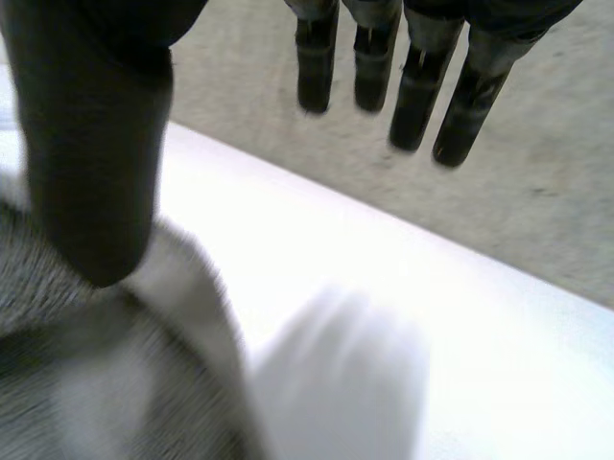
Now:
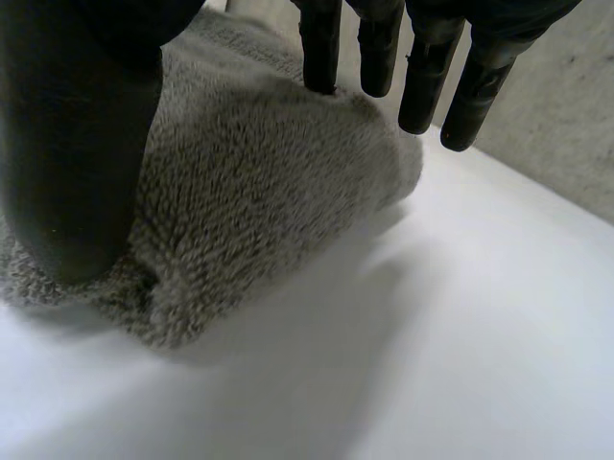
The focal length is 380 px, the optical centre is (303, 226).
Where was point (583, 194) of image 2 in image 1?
[372, 195]
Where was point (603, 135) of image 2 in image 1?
[373, 144]
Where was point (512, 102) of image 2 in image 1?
[302, 124]
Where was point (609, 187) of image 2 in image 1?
[388, 186]
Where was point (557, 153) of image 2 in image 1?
[345, 163]
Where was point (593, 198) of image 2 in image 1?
[380, 197]
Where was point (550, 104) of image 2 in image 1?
[330, 123]
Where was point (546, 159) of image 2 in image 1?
[339, 170]
